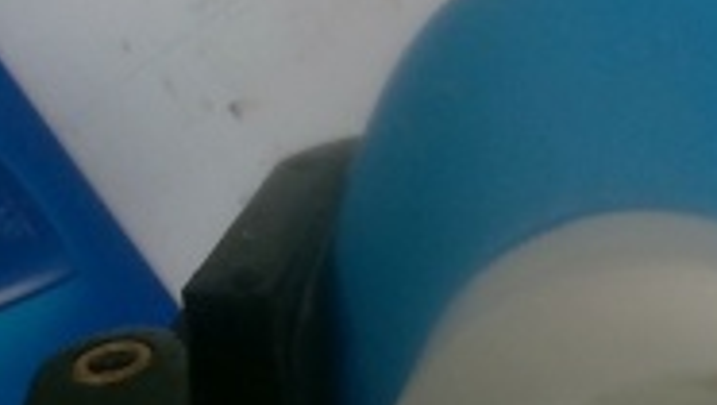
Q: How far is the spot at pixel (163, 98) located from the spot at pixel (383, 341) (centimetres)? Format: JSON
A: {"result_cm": 33.7}
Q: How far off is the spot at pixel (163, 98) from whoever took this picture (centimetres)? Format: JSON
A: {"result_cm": 40.0}
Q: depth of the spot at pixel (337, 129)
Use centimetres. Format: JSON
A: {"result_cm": 38.6}
